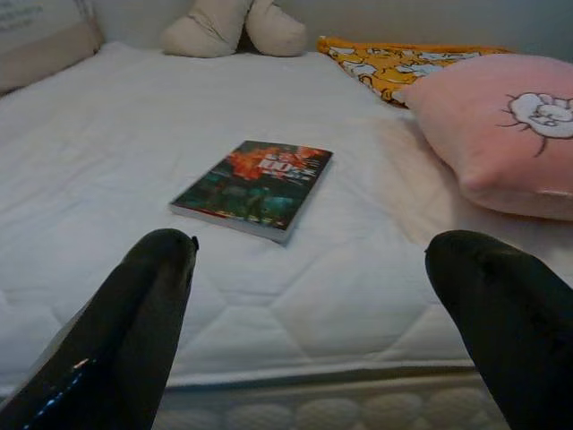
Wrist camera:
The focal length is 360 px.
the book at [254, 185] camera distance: 0.437 metres.
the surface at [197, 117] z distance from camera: 0.662 metres.
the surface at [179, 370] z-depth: 0.311 metres.
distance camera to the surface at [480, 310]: 0.080 metres.
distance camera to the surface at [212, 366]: 0.313 metres.
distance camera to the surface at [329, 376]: 0.329 metres.
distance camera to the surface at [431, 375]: 0.347 metres.
